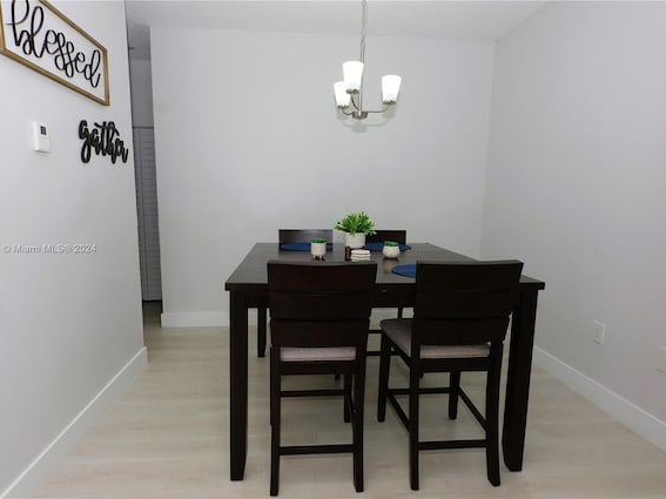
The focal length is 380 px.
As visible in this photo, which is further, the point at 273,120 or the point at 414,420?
the point at 273,120

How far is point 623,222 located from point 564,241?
0.46m

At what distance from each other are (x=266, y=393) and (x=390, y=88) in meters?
2.01

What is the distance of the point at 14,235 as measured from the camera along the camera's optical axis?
4.75 ft

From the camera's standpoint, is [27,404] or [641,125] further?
[641,125]

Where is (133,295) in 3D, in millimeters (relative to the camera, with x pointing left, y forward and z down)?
(1355, 2540, 310)

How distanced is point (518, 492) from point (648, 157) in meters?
1.81

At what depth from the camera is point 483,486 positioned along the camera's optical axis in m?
1.68

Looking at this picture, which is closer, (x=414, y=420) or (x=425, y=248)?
(x=414, y=420)

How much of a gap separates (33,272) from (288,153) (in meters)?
2.28

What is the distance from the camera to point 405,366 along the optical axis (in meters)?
2.82

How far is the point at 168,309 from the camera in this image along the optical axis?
11.6 feet

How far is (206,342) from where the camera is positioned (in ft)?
10.5

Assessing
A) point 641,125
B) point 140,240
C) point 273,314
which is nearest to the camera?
point 273,314

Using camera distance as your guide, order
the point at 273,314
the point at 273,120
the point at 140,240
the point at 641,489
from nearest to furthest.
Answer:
the point at 273,314 < the point at 641,489 < the point at 273,120 < the point at 140,240

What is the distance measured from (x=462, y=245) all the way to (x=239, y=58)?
2.68m

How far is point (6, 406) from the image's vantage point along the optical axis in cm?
141

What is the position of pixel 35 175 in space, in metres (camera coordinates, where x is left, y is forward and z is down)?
(1.25, 1.57, -0.31)

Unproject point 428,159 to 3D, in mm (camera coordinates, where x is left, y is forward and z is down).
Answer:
(-890, 3607, -851)

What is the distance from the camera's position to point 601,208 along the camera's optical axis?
2.36m

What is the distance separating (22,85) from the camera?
4.86 feet

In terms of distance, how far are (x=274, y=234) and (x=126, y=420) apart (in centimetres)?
191

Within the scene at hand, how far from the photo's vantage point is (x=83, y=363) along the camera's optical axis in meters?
1.94
